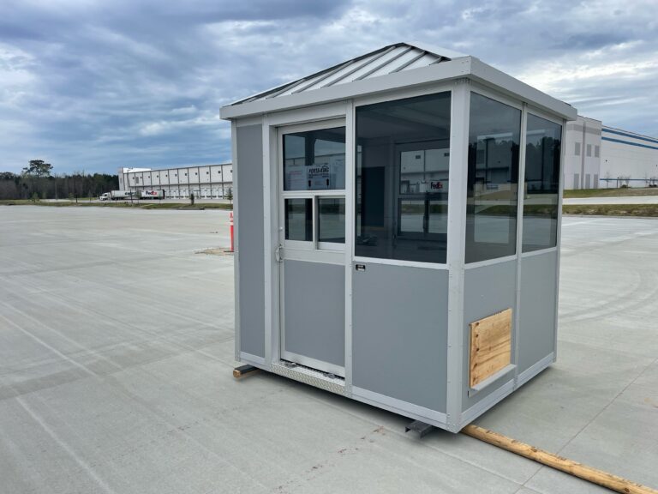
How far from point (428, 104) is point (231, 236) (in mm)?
14335

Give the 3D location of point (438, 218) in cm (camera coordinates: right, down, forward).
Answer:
(78, -21, 336)

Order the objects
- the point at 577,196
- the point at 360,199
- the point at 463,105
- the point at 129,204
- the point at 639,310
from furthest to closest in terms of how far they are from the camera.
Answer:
the point at 129,204
the point at 577,196
the point at 639,310
the point at 360,199
the point at 463,105

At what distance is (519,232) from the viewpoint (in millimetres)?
3912

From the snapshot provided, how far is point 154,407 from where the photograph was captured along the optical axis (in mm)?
4000

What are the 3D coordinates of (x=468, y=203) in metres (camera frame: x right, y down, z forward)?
(0.96, -0.30, 3.24)

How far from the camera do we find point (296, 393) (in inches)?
167

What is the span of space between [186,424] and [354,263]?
71.8 inches

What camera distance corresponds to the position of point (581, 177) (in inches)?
2547

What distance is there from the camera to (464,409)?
340cm

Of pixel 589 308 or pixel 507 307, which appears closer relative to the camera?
pixel 507 307

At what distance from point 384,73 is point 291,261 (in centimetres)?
182

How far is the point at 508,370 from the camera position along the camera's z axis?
3.83 metres

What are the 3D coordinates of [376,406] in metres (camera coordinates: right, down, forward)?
(0.38, 1.26, 3.71)

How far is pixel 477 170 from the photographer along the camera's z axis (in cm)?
334

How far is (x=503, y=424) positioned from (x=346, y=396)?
4.07ft

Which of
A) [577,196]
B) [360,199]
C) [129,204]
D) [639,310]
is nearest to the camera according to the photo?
[360,199]

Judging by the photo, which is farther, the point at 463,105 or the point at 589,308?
the point at 589,308

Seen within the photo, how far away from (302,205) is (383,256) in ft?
3.37

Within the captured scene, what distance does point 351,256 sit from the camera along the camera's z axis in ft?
12.4

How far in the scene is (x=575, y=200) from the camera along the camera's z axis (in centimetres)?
4431

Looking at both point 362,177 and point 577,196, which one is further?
point 577,196

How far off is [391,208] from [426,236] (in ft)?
1.25
